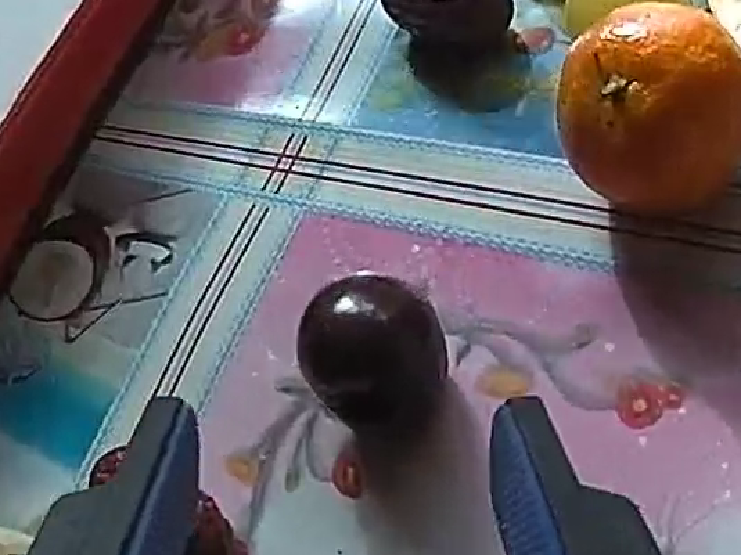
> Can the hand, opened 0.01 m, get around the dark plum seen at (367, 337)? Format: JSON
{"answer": false}
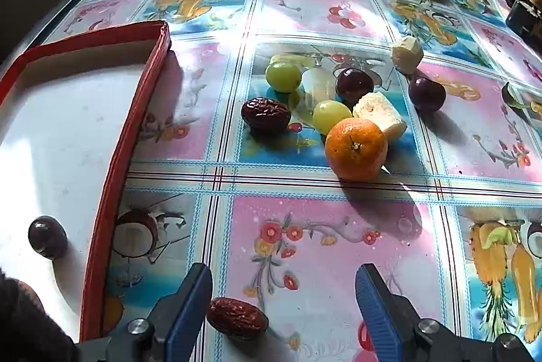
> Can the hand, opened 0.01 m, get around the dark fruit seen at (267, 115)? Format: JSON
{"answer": false}
